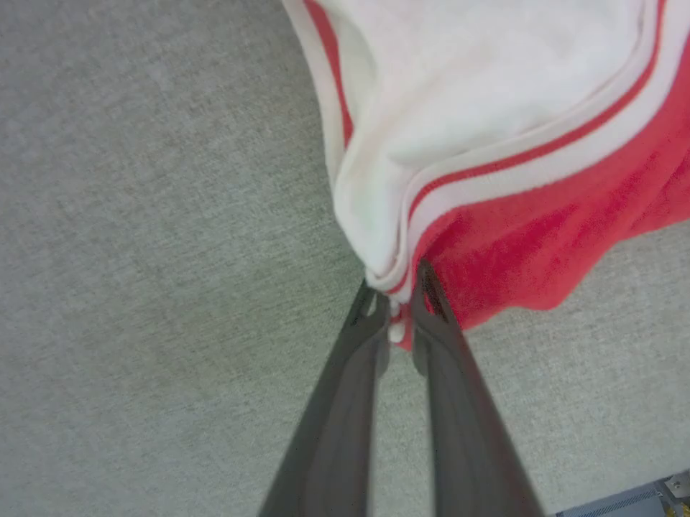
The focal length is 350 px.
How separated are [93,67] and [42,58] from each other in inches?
0.63

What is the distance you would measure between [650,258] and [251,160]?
0.399ft

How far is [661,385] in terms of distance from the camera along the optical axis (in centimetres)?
11.5

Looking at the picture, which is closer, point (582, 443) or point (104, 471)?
point (582, 443)

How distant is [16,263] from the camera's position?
0.124 m

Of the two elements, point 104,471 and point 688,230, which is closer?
point 688,230

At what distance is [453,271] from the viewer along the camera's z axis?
10.3 cm

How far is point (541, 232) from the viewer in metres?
0.094

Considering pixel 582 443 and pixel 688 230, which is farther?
pixel 582 443

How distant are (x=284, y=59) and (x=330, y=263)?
2.23 inches

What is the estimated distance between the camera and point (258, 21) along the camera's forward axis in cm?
8.9

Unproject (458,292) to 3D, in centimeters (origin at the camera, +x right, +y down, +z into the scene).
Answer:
(3.5, 1.1, 10.6)

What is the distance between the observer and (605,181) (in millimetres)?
86

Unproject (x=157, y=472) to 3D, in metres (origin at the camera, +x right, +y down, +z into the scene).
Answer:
(-0.074, 0.085, 0.147)

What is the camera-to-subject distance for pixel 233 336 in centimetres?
12.0

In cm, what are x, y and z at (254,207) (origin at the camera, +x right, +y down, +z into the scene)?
(-2.6, -1.5, 10.5)

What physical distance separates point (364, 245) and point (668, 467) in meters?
0.170

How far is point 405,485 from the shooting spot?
0.143 m

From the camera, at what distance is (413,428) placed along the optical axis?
0.132 metres

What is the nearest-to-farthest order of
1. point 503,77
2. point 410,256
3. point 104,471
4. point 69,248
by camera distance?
point 503,77 < point 410,256 < point 69,248 < point 104,471

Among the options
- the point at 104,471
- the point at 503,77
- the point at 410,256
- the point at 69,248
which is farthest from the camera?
the point at 104,471

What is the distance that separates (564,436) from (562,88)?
126 mm
